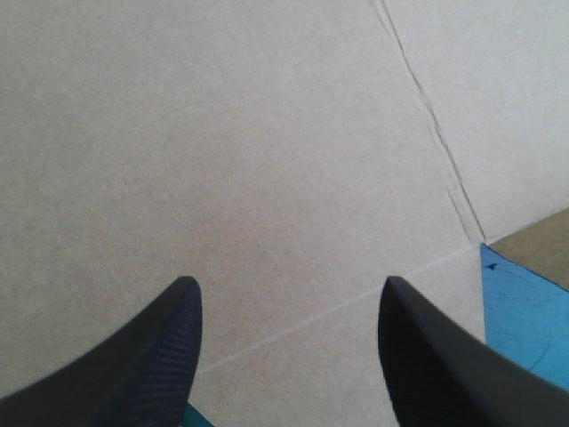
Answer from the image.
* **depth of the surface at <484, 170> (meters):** 0.232
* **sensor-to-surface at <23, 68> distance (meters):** 0.220
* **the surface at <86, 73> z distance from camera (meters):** 0.221
